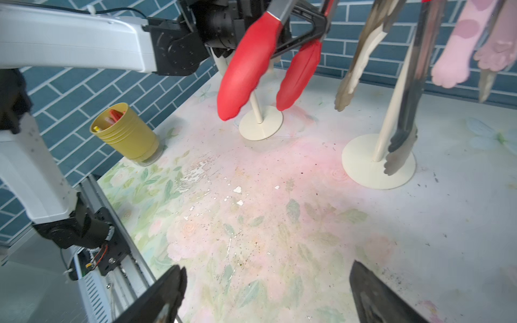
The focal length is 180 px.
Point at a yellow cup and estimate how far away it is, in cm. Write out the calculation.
Location: (130, 136)
Edges: (117, 150), (140, 118)
Apparent size = sqrt((140 - 117)^2 + (150 - 118)^2) = 39 px
Physical size ≈ 10.9 cm
Distance from the camera = focal length * physical size / apparent size = 180 * 10.9 / 39 = 50.3 cm
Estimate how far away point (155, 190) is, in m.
0.535
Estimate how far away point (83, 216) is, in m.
0.409
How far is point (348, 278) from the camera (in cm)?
30.8
